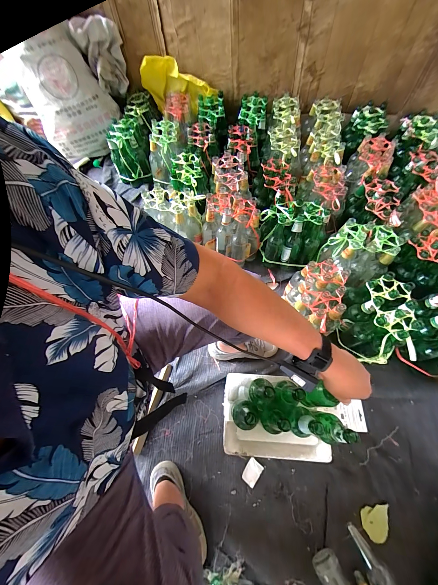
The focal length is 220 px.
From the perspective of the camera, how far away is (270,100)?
1.192 metres

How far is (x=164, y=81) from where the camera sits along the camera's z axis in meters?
1.164

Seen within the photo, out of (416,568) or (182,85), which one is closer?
(416,568)

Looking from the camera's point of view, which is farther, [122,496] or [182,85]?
[182,85]

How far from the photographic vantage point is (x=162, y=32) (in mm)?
1074

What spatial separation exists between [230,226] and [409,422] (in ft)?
3.177

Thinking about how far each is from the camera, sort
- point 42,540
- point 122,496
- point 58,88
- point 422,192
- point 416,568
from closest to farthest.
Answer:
point 42,540, point 122,496, point 416,568, point 422,192, point 58,88

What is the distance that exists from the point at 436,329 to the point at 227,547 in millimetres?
956

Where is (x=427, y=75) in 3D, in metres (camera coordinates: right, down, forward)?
(1.015, -1.051, 1.081)

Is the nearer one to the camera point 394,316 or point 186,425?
point 394,316

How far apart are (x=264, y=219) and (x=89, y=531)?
95.5cm

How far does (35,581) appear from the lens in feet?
0.955

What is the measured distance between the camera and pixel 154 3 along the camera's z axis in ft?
3.277

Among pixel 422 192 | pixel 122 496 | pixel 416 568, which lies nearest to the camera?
pixel 122 496

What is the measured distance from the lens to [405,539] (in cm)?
65.6

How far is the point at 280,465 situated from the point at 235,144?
134.2 centimetres

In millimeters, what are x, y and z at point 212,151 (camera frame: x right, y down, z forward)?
(-35, -764, 1206)

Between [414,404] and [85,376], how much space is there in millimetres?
1051

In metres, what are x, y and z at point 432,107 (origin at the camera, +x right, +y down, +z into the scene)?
(1.122, -0.970, 1.167)

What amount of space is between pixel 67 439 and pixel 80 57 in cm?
161.3

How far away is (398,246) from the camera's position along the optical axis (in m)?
0.784

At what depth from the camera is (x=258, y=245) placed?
1.002m

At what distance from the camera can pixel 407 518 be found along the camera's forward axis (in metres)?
0.679
